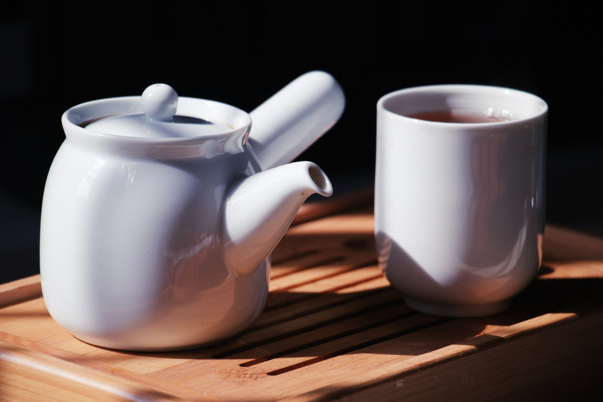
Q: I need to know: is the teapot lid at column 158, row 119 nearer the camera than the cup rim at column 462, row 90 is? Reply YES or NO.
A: YES
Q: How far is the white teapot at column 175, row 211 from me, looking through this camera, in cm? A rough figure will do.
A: About 42 cm.
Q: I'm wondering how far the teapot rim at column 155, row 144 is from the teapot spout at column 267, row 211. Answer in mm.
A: 51 mm
